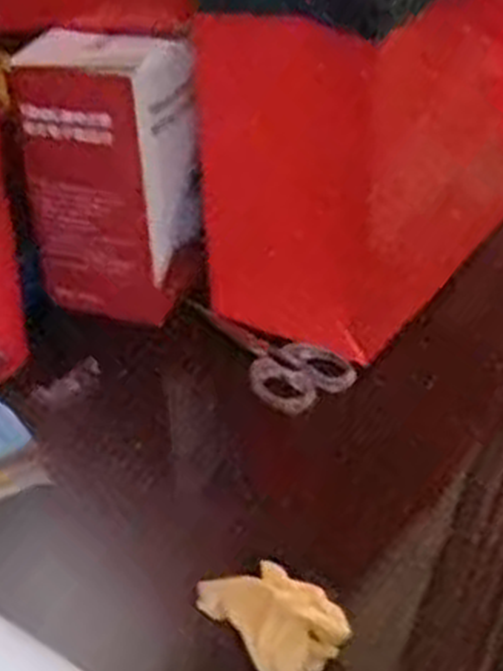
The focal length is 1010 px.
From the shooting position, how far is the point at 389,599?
3.689 feet

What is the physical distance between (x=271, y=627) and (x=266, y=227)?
68.2 cm

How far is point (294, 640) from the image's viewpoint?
0.484 metres

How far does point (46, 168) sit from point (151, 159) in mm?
75

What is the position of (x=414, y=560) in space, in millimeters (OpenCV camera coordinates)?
(179, 248, 1121)

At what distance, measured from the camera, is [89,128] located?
2.259ft

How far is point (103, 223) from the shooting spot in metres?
0.724

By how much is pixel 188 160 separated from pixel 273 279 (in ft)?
1.396

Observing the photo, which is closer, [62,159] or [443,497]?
[62,159]

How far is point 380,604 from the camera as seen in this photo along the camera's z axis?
1127 millimetres

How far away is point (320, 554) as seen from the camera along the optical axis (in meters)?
1.123

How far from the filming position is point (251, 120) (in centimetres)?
105.7

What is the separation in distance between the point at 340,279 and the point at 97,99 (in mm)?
442

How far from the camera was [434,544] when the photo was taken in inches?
43.75

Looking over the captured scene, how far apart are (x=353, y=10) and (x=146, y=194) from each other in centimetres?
47.9

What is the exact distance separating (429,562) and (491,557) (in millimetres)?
65

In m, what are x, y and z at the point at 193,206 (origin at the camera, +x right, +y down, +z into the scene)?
(-0.042, -0.089, 0.726)

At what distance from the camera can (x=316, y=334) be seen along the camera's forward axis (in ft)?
3.636

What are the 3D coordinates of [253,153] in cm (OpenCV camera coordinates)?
(-0.1, -18.6, 108.7)
